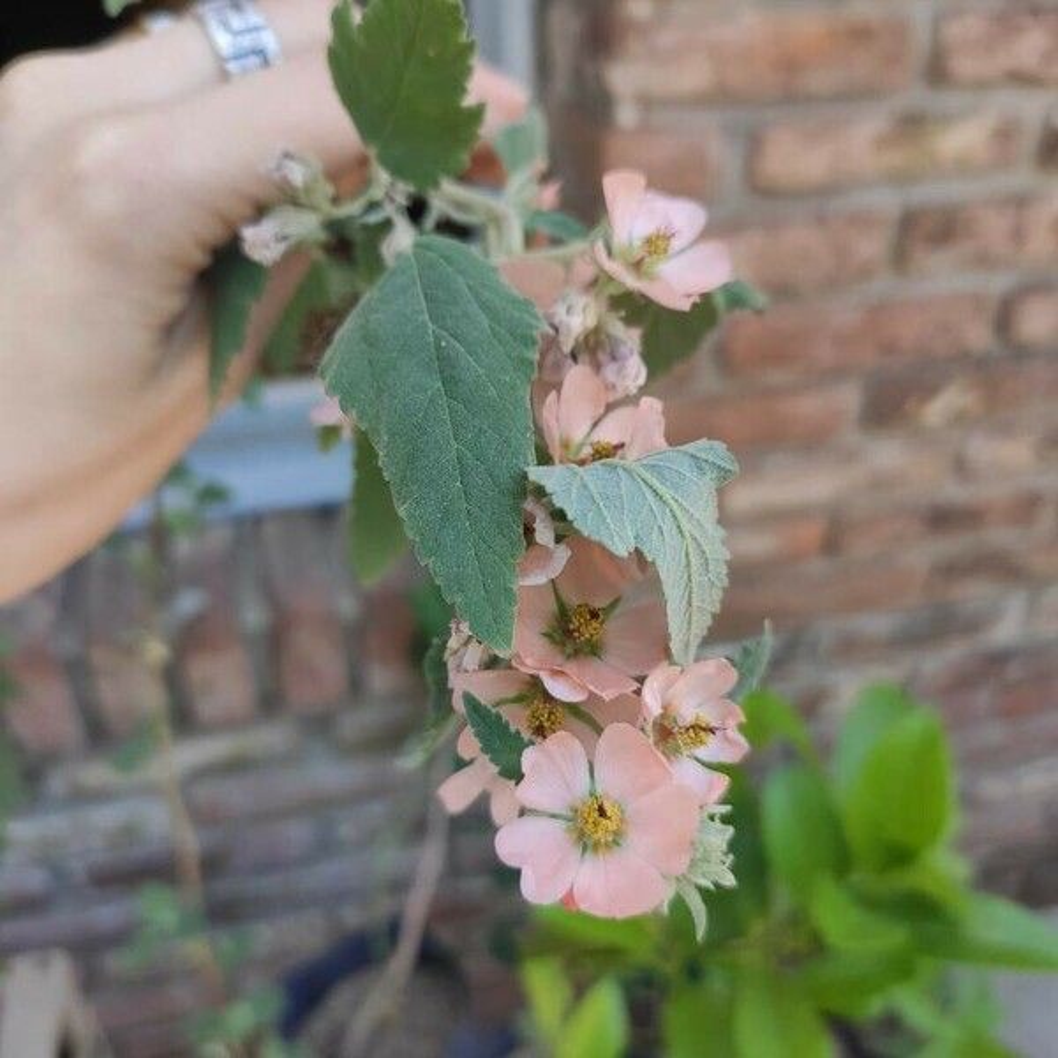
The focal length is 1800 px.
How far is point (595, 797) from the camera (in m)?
0.312
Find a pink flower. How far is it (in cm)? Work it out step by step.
Location: (600, 824)
Edges: (505, 824), (692, 841)
Span in pixels = sqrt((692 - 505)^2 + (841 - 824)^2) = 188 px
Real span ≈ 3.3 cm
Distance from the camera = focal length * real span / span in pixels = 1800 * 3.3 / 188 = 31.6 cm
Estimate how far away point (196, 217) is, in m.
0.480
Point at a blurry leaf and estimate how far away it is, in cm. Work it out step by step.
Location: (658, 524)
Edges: (605, 459), (718, 607)
Span in pixels = sqrt((718 - 605)^2 + (607 - 459)^2) = 186 px
Real span ≈ 3.2 cm
Distance from the camera = focal length * real span / span in pixels = 1800 * 3.2 / 186 = 31.0 cm
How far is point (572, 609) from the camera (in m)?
0.329
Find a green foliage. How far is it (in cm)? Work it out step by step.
Location: (448, 417)
Edges: (420, 240), (487, 642)
Span in pixels = sqrt((487 - 420)^2 + (642 - 240)^2) = 408 px
Real span ≈ 7.5 cm
Distance from the camera = focal length * real span / span in pixels = 1800 * 7.5 / 408 = 33.1 cm
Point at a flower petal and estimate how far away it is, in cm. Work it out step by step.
Location: (618, 886)
Edges: (573, 882), (670, 887)
Span in pixels = sqrt((670 - 573)^2 + (887 - 882)^2) = 97 px
Real span ≈ 1.7 cm
Distance from the camera = focal length * real span / span in pixels = 1800 * 1.7 / 97 = 31.5 cm
